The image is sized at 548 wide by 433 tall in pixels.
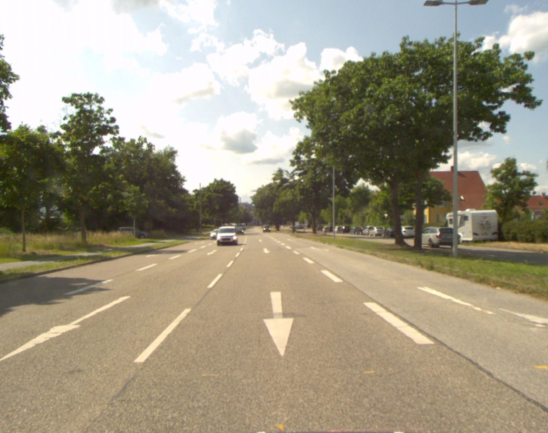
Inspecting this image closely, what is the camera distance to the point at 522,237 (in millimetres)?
30954

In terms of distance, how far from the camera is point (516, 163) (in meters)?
34.2

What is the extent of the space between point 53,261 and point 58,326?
600 inches

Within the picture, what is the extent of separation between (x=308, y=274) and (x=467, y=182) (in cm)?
6755

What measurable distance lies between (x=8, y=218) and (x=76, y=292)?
42.2 meters

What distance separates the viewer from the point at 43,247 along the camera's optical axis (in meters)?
26.4

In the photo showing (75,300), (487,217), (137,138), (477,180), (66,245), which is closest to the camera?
(75,300)

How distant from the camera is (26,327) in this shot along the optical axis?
728 cm

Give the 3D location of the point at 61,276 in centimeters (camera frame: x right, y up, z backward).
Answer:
(-830, -232, -1549)

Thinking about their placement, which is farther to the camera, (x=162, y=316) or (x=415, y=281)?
(x=415, y=281)

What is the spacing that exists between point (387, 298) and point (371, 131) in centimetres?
1022

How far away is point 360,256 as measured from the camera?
820 inches

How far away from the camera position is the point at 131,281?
13.6 metres

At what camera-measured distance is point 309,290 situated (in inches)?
423

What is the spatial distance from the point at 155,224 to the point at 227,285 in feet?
199

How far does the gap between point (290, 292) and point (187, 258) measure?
13722 mm

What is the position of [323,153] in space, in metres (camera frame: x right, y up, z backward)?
(2.97, 3.87, -25.53)

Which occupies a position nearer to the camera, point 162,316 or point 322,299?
point 162,316

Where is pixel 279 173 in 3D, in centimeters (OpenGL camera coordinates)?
(57, 623, -5967)

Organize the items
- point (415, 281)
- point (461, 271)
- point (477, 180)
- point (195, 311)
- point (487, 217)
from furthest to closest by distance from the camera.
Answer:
point (477, 180), point (487, 217), point (461, 271), point (415, 281), point (195, 311)

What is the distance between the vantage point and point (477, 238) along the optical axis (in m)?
33.9

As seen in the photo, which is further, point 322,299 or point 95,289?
point 95,289

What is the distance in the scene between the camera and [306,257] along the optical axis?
21.0 m
